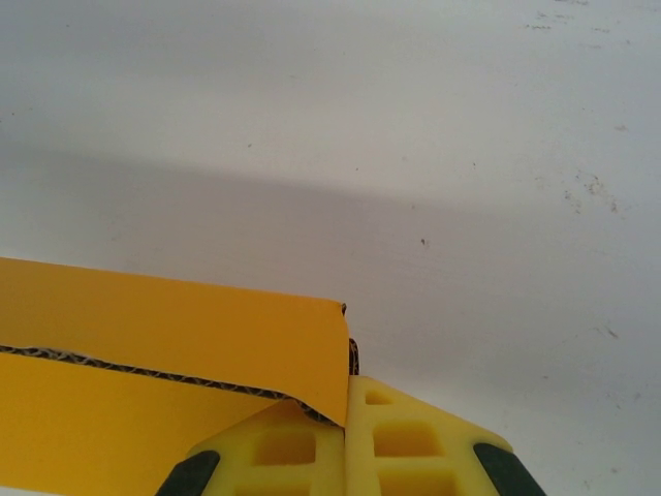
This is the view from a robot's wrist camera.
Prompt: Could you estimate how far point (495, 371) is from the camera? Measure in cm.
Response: 19.2

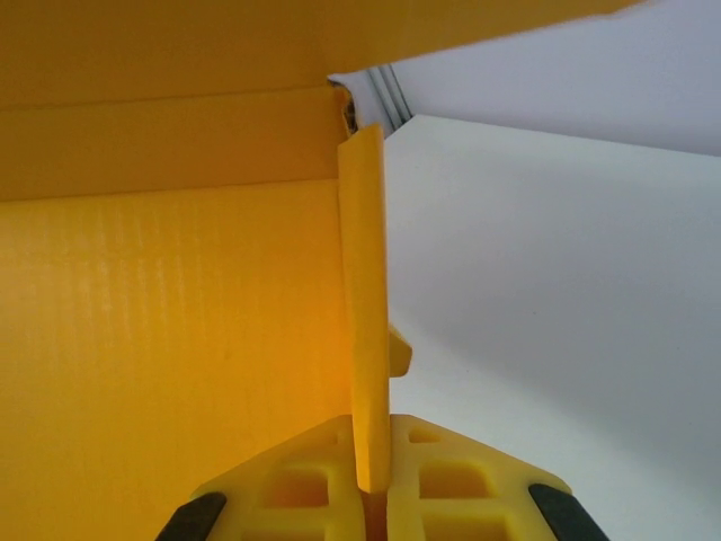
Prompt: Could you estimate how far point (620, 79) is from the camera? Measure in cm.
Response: 39.1

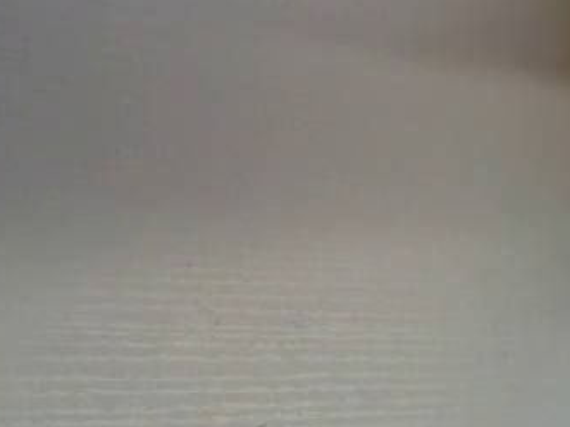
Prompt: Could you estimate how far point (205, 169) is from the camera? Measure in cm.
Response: 18.7

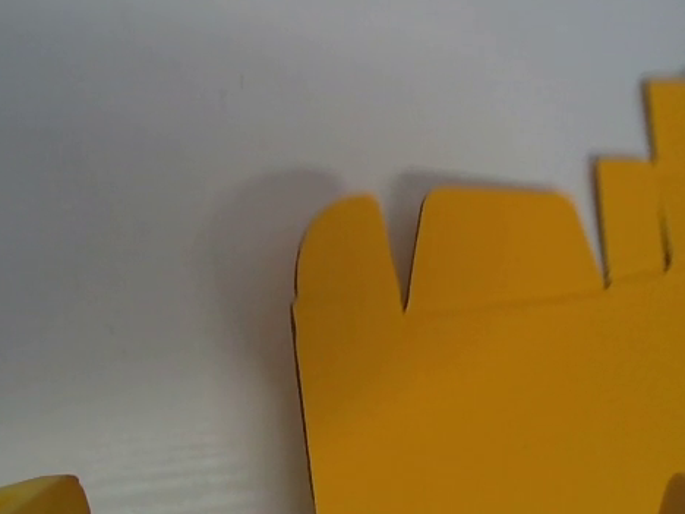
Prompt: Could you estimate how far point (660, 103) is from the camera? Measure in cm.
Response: 25.1

